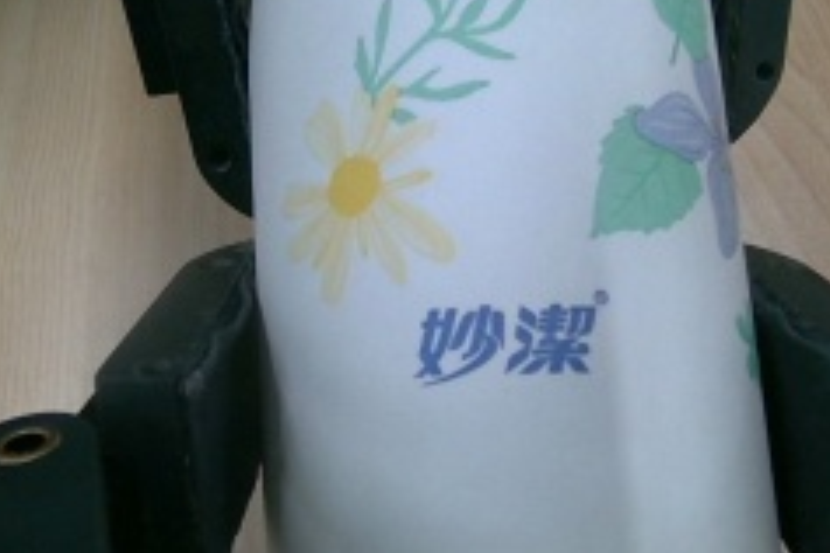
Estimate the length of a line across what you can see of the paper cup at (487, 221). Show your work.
Physical span ≈ 4.8 cm
Endpoints: (258, 232), (734, 210)
Apparent span = √((734 − 258)² + (232 − 210)²) = 477 px
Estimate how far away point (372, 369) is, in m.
0.071
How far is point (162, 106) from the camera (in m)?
0.233
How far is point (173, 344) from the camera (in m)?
0.070
